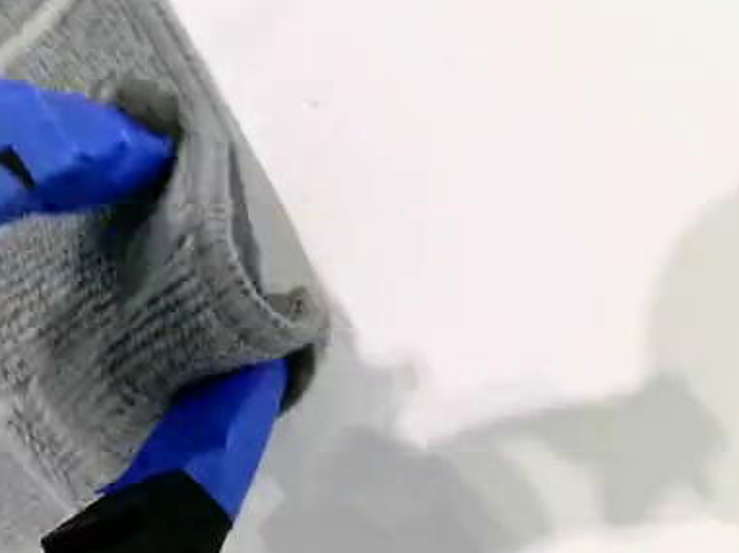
**What distance separates pixel (249,121) from pixel (666,359)? (Unit: centimeters)**
Estimated: 8 cm.

**what is distance of pixel (258,4) to the camera
(Unit: centimeters)**
Estimated at 14 cm.

**For this image, determine the depth of pixel (289,171). (Unit: centimeters)**
I'd estimate 15 cm.

**Distance of pixel (666,359) from the lens? (Unit: centimeters)**
About 13 cm from the camera.

**Pixel (610,462) — depth? (Unit: centimeters)**
Roughly 14 cm from the viewpoint.

**Compute the norm of the vector from pixel (289,171) to pixel (627,262). (Unit: centimeters)**
Roughly 6 cm in a straight line.

